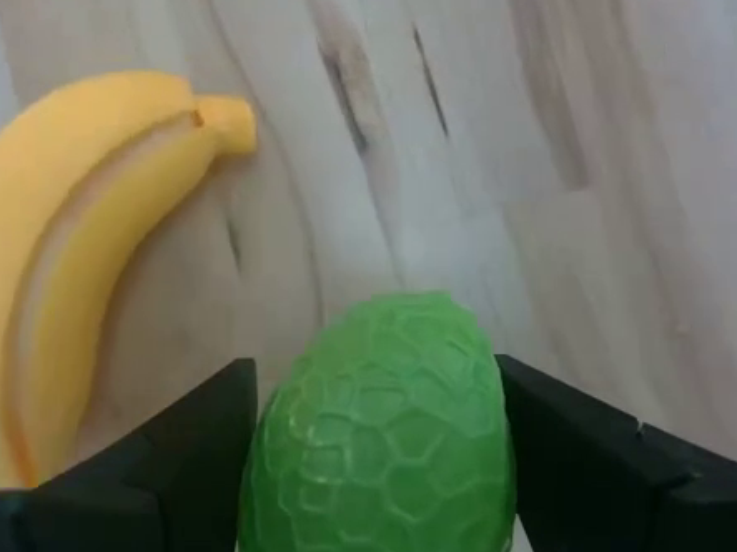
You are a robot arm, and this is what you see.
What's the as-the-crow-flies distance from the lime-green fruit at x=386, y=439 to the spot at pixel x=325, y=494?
1 centimeter

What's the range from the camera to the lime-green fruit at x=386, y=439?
7 centimeters

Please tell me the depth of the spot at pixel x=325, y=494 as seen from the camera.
7 centimeters

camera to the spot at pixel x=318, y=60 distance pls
13 centimeters

